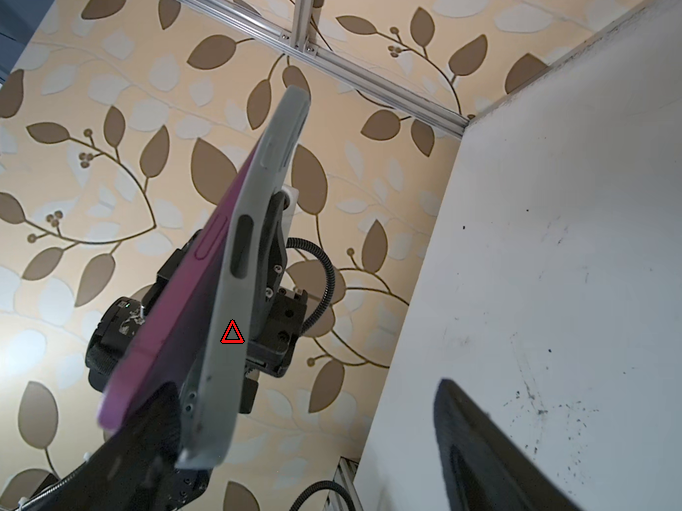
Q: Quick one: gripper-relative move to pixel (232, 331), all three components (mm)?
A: 19 mm to the left, 19 mm up, 5 mm forward
